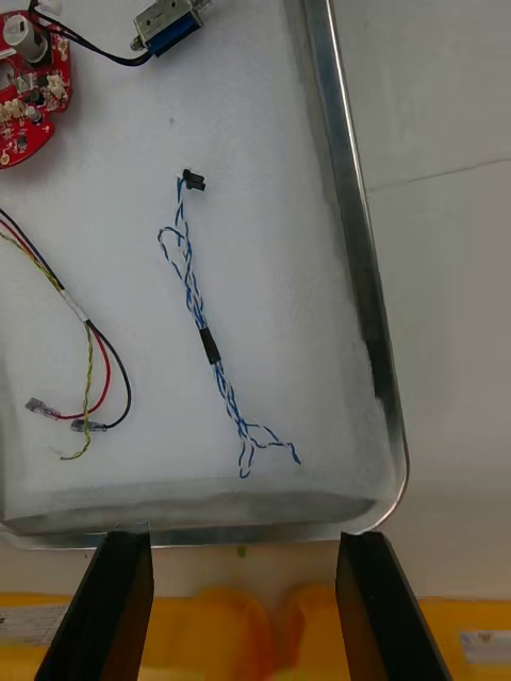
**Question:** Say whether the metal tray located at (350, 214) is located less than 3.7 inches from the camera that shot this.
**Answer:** No.

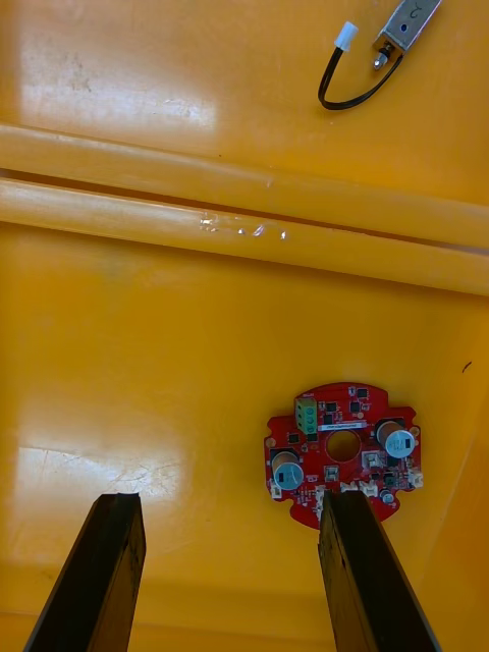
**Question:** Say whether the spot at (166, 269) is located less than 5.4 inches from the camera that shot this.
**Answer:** No.

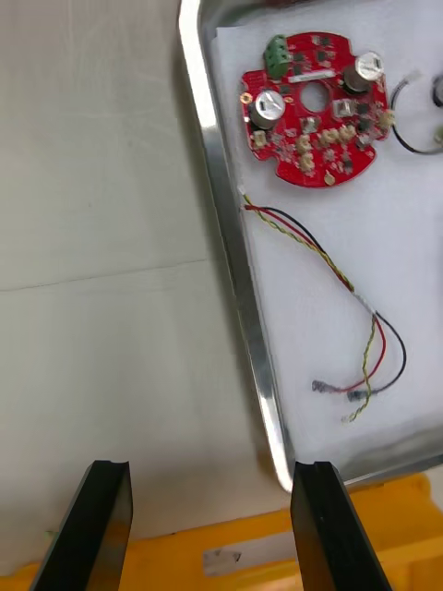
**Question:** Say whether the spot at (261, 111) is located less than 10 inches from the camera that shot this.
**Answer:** Yes.

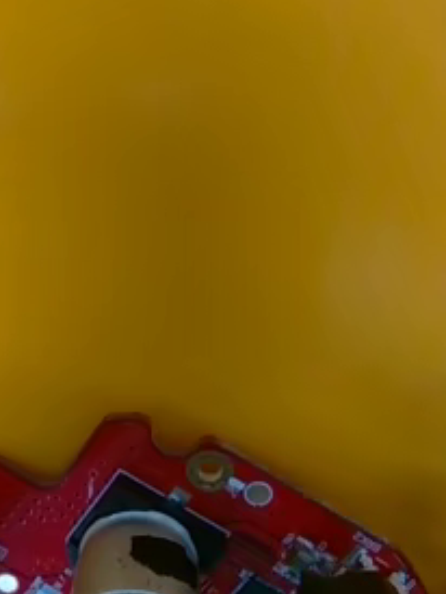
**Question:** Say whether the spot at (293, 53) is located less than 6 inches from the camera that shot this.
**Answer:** Yes.

